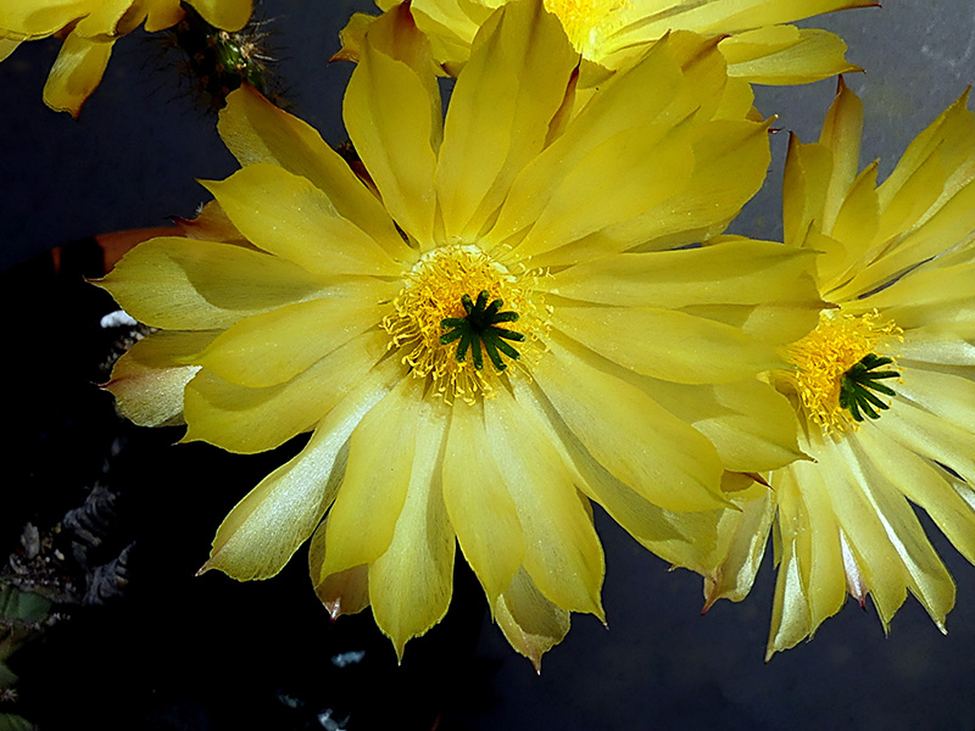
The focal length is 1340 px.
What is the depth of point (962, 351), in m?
0.21
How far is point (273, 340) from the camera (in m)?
0.17
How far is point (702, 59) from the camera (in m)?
0.16
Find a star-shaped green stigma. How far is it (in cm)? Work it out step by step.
Pixel: (482, 331)
Endpoints: (449, 317), (519, 356)
Size in pixels = sqrt((519 - 449)^2 + (356 - 317)^2) = 80 px
Real size ≈ 1.1 cm
Distance from the camera = focal length * real size / size in pixels = 1340 * 1.1 / 80 = 18.4 cm
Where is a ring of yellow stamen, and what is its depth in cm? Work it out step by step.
Pixel: (447, 305)
Endpoints: (401, 356), (536, 277)
Size in pixels = sqrt((536 - 401)^2 + (356 - 277)^2) = 156 px
Real size ≈ 2.2 cm
Distance from the camera = focal length * real size / size in pixels = 1340 * 2.2 / 156 = 18.9 cm
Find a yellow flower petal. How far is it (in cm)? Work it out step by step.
Pixel: (707, 284)
Endpoints: (541, 282), (817, 294)
Size in pixels = sqrt((817 - 541)^2 + (294 - 282)^2) = 276 px
Real size ≈ 3.5 cm
Distance from the camera = focal length * real size / size in pixels = 1340 * 3.5 / 276 = 17.0 cm
